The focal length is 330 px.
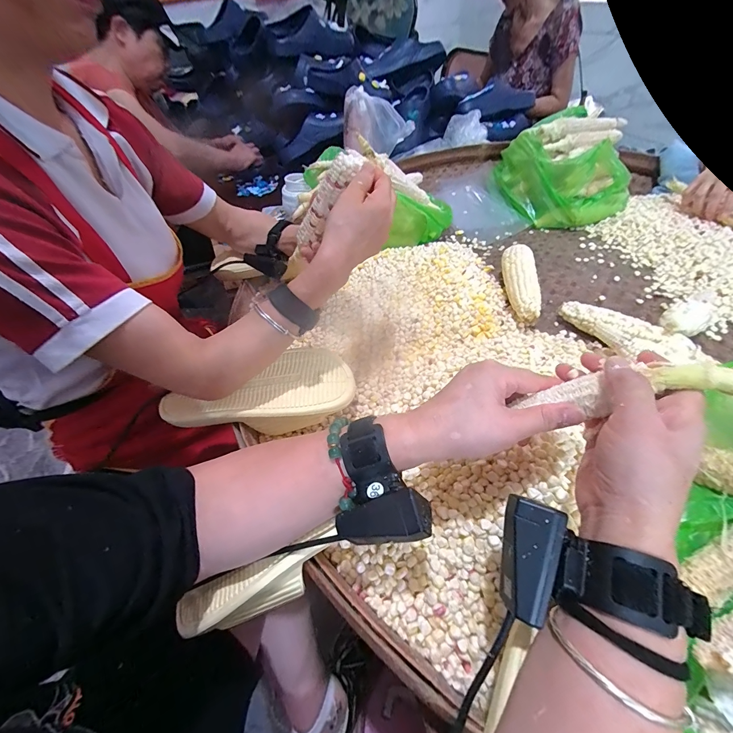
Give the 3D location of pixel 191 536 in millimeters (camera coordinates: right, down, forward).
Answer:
(-141, 137, 265)

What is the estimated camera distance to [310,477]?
0.852 ft

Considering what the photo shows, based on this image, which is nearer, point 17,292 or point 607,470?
point 607,470

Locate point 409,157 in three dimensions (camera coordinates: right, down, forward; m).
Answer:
(0.120, -0.585, 0.925)

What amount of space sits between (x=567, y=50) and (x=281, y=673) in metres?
1.940

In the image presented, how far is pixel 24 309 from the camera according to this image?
0.272m

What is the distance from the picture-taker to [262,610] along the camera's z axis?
0.303 m

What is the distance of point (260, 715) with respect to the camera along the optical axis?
0.735 meters

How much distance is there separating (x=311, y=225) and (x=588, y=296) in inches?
19.20

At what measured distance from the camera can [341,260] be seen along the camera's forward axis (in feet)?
1.092

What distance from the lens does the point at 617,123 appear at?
775 millimetres

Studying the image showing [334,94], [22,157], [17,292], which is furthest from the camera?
[334,94]

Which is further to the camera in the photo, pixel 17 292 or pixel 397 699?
pixel 397 699

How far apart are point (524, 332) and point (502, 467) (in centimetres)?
28.4

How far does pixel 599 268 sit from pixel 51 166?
0.812 m

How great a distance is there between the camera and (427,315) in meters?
0.532

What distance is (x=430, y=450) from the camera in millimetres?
247

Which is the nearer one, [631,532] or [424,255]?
[631,532]

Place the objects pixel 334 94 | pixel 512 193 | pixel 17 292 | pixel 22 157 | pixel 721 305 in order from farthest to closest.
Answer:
pixel 334 94
pixel 512 193
pixel 721 305
pixel 22 157
pixel 17 292

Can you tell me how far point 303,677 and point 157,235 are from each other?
65.6cm

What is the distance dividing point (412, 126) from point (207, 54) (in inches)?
35.12

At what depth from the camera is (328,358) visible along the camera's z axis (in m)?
0.429

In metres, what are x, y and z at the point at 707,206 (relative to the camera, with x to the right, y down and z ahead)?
(0.678, -0.318, 0.656)
